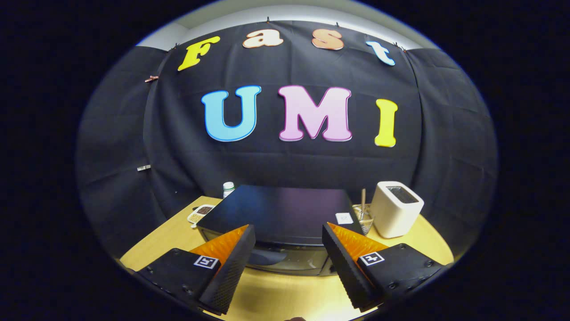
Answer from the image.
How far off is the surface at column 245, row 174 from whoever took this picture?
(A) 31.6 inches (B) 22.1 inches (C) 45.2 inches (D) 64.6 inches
A
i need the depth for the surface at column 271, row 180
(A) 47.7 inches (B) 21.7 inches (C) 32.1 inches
C
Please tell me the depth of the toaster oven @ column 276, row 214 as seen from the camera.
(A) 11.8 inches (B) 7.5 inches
A
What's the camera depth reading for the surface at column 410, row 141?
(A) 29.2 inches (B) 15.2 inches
A
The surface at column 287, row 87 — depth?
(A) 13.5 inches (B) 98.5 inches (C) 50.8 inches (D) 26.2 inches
D
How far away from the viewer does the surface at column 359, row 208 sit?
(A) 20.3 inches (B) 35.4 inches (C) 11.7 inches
A
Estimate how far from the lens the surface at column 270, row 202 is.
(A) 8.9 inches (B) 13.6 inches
B
